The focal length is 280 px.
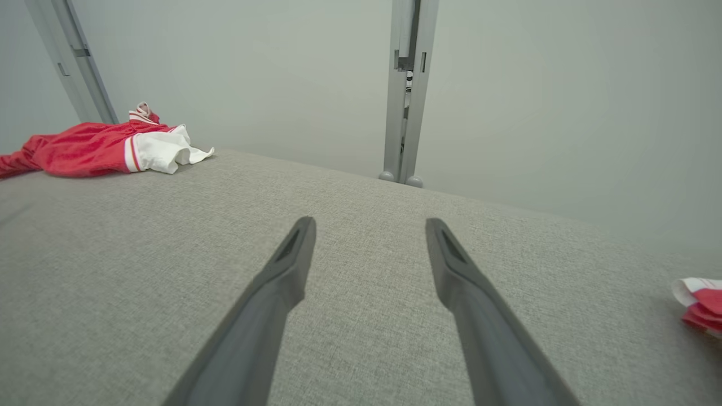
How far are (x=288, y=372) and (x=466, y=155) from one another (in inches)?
21.66

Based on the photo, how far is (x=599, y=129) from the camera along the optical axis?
0.487 metres

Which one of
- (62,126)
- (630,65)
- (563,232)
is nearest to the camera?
(563,232)

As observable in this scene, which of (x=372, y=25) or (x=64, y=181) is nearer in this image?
(x=64, y=181)

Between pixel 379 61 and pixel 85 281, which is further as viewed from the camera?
pixel 379 61

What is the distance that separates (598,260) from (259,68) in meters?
0.727

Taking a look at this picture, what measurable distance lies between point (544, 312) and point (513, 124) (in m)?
0.442

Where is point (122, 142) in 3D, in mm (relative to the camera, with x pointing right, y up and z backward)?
(-328, 82, -370)

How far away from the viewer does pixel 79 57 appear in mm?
786

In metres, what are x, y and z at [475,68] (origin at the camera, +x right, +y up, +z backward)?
(0.211, 0.248, -0.510)

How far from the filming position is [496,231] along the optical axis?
279 millimetres

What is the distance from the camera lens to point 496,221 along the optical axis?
0.971ft

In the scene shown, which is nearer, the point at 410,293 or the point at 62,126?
the point at 410,293

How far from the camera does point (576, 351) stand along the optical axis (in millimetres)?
170

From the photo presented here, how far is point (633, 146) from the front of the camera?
0.480m

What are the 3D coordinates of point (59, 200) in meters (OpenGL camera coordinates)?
(-0.351, 0.002, -0.306)

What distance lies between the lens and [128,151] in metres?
0.360

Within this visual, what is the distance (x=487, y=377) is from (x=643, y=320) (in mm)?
227

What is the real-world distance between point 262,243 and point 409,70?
0.469 metres

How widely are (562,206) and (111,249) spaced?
72.6cm

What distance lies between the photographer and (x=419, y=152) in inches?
24.79

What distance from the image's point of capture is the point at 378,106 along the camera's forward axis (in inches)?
24.01

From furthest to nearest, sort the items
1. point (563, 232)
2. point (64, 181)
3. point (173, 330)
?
point (64, 181), point (563, 232), point (173, 330)
